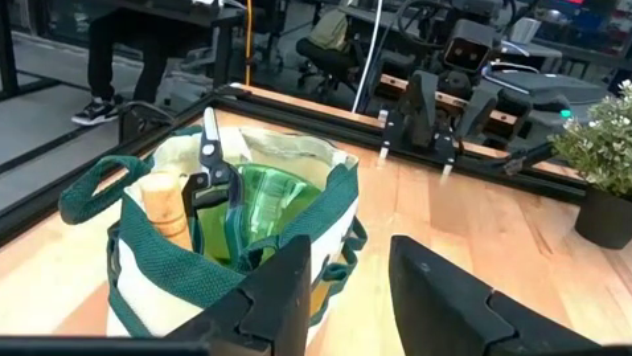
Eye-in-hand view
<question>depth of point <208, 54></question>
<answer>329.9 cm</answer>
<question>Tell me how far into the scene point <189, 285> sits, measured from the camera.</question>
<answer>17.0 cm</answer>
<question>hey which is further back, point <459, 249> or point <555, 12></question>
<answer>point <555, 12></answer>
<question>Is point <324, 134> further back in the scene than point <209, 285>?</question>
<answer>yep</answer>
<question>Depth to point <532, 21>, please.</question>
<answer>131.1 cm</answer>
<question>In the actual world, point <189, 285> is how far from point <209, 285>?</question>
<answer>0.8 cm</answer>
